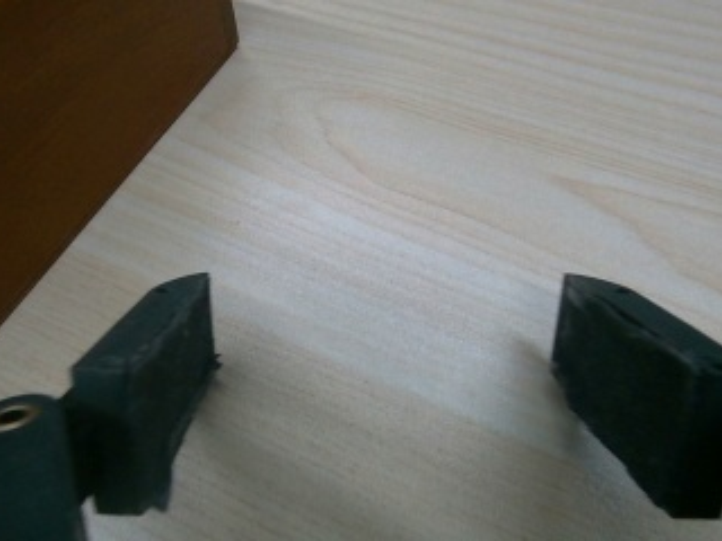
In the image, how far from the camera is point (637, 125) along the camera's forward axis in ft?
0.468

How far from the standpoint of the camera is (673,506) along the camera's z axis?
66 mm

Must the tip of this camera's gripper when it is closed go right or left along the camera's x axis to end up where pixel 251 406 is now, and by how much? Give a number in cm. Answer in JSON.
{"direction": "left", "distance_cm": 2.7}

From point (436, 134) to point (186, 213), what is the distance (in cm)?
7.2

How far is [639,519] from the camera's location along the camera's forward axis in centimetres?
9.1

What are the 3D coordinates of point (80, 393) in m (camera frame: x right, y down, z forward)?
(-0.035, 0.015, 0.059)

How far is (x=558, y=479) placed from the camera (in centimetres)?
9.5

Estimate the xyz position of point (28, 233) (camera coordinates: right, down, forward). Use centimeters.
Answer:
(-7.4, -0.8, 10.6)

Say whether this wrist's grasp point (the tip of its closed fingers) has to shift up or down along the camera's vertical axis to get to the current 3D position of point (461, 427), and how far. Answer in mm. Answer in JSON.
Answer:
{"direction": "down", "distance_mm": 25}

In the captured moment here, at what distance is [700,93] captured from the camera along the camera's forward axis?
14.9 centimetres

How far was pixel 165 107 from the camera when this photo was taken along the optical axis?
5.28 inches

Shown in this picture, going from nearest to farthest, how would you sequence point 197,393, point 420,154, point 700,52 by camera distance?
1. point 197,393
2. point 420,154
3. point 700,52

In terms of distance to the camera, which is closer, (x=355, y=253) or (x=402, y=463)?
(x=402, y=463)

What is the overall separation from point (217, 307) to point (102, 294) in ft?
0.091

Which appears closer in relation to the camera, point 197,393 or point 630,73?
point 197,393

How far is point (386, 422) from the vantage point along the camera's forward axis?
100 millimetres

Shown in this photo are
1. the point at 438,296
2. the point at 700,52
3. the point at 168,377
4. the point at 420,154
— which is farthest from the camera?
the point at 700,52

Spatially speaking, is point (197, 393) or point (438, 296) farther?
point (438, 296)

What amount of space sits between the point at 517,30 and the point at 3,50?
5.73 inches

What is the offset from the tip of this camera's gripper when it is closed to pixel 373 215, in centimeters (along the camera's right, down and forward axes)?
(-0.1, -2.0, 1.2)

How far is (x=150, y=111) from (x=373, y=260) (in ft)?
0.239

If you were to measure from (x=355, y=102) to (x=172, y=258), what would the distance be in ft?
0.230

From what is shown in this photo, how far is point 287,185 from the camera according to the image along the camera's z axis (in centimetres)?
12.9

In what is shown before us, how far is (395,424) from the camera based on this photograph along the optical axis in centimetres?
9.9

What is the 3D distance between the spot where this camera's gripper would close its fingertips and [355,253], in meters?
0.014

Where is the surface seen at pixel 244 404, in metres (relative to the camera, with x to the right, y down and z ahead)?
(-0.024, 0.028, 0.101)

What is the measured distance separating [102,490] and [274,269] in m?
0.063
